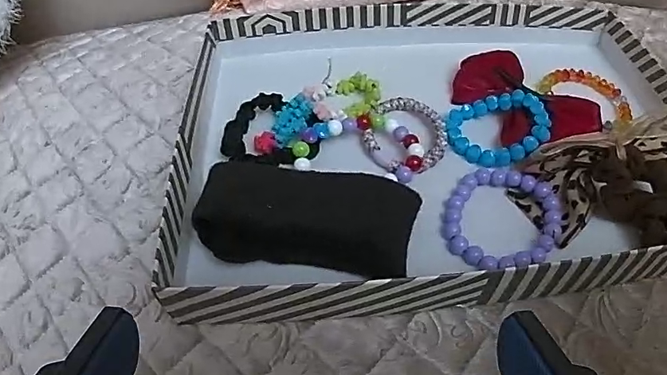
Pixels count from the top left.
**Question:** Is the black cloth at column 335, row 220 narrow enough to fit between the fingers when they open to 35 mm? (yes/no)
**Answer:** no

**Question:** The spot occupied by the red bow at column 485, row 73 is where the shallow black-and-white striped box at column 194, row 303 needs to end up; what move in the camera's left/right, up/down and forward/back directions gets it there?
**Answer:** 169 mm right, 130 mm up and 105 mm forward

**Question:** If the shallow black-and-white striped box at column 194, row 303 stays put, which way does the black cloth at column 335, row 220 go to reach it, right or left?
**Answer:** left

